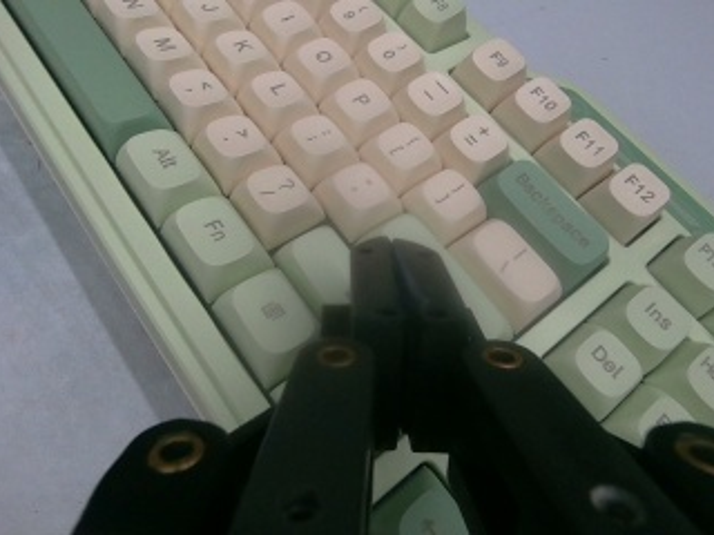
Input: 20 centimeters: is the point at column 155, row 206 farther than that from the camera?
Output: no
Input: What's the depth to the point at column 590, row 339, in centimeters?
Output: 11.4
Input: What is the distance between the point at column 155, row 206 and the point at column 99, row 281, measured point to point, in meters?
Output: 0.031
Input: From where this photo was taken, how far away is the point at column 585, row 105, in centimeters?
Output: 15.9
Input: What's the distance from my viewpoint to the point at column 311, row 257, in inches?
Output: 4.3
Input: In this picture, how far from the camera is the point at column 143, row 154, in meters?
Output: 0.115
